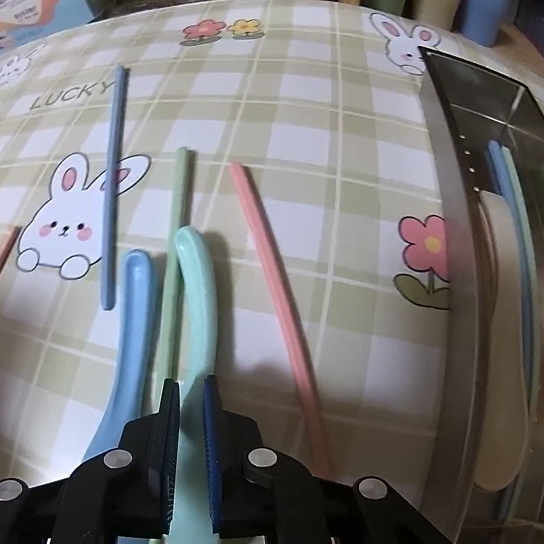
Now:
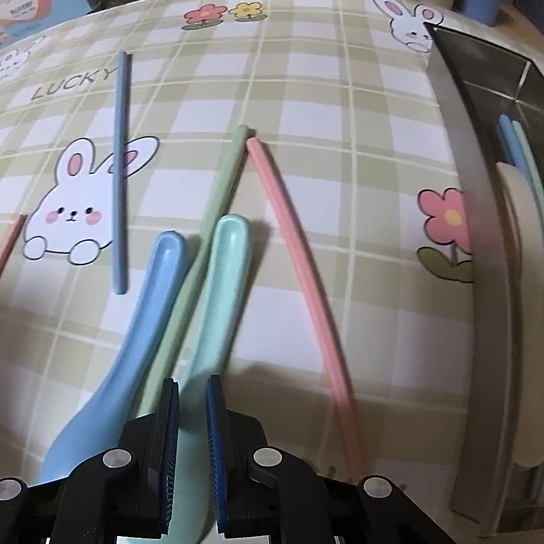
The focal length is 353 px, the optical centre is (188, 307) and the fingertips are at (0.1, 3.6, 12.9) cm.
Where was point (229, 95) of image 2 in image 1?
[222, 115]
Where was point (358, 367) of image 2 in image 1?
[329, 389]
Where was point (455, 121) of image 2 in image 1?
[442, 147]
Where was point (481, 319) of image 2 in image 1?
[453, 345]
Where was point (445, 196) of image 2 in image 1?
[426, 223]
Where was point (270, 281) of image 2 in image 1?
[249, 304]
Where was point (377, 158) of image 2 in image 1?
[361, 184]
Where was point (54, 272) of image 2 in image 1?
[46, 284]
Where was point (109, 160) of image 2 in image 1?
[102, 177]
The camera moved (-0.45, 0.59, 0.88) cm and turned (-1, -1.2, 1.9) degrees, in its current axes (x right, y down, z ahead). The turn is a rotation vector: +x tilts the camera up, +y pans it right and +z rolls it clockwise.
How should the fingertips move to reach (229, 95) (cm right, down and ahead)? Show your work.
Match in image 1: (222, 115)
Lens distortion: too large to triangulate
Depth ≈ 19.5 cm
Right of the camera ≈ 2.6 cm
Down from the camera ≈ -13.6 cm
From the fingertips = (right, down, depth) - fingertips = (2.6, -13.6, 19.5) - (0.1, 3.6, 12.9) = (2.5, -17.2, 6.6) cm
If I closed now, would that point be between the fingertips? no
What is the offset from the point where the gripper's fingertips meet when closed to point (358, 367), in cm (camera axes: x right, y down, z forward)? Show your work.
Match in image 1: (329, 389)
Lens distortion: too large to triangulate
Depth ≈ 12.8 cm
Right of the camera ≈ 6.8 cm
Down from the camera ≈ 2.4 cm
From the fingertips = (right, down, depth) - fingertips = (6.8, 2.4, 12.8) - (0.1, 3.6, 12.9) = (6.7, -1.2, -0.1) cm
If I closed now, would that point be between the fingertips? no
